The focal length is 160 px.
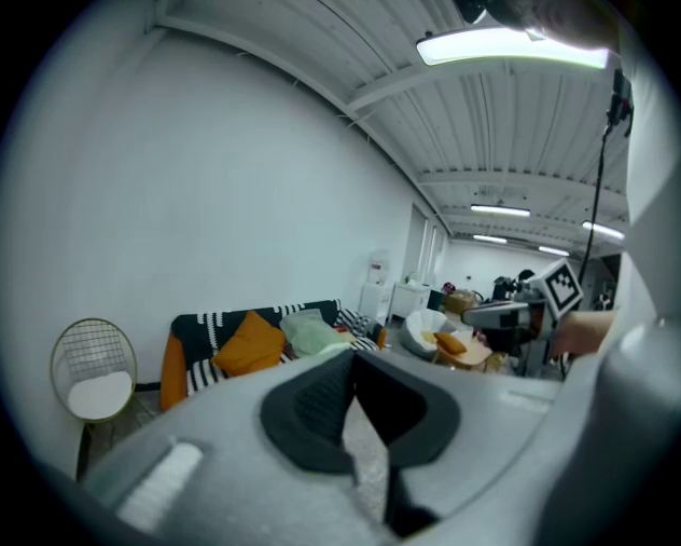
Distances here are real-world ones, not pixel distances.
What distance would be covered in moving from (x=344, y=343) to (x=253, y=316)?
79.5 centimetres

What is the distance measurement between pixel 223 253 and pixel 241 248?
14.7cm

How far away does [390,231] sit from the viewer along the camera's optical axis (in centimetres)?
258.3

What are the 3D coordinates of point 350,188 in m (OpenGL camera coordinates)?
(0.119, 1.014, -1.818)

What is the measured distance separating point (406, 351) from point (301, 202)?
7.834 feet

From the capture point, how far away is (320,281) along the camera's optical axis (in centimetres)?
179.8

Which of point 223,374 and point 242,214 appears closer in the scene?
point 223,374

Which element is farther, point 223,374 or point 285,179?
point 285,179

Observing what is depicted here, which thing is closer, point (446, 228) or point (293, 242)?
point (293, 242)

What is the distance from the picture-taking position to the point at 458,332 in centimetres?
189.9

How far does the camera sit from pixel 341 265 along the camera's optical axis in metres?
1.97

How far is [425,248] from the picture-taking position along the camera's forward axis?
4219mm

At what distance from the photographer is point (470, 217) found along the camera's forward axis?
3780 mm

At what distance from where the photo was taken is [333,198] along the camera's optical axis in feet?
5.52

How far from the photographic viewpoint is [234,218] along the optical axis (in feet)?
3.61

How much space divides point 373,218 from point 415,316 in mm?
1705

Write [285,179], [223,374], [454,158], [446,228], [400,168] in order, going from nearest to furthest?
[223,374] < [285,179] < [454,158] < [400,168] < [446,228]

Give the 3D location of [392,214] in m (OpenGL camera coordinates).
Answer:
(0.864, 0.978, -2.541)

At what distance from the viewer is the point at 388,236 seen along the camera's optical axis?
2.58 metres

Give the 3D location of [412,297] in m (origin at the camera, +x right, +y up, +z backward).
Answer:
(1.345, -0.459, -2.890)

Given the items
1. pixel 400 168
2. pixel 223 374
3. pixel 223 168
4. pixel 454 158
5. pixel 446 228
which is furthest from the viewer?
pixel 446 228

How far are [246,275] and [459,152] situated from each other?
119.79 inches

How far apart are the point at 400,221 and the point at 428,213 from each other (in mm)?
1590
